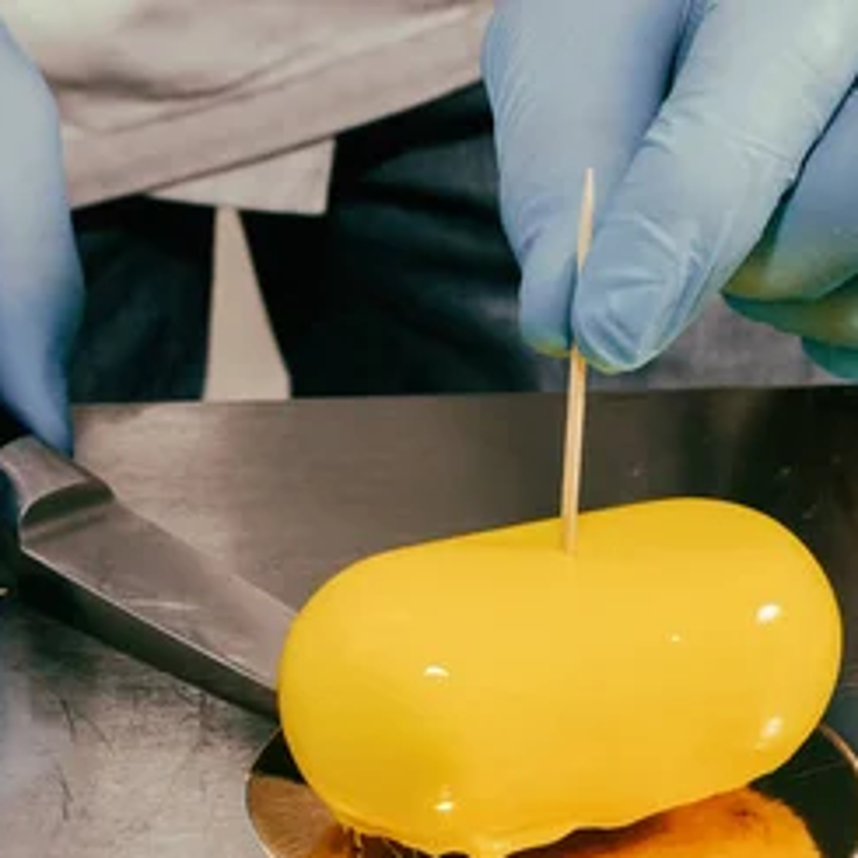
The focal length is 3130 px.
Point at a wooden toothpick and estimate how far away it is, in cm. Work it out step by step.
Location: (576, 393)
Endpoints: (569, 551), (590, 173)
Apparent size = √((590 - 569)² + (551 - 173)²) = 379 px
True size ≈ 5.1 cm
Depth = focal length · true size / apparent size = 3130 · 5.1 / 379 = 42.1 cm
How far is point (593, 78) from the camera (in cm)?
46.3
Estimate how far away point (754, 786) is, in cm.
44.3
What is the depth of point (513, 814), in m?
0.415
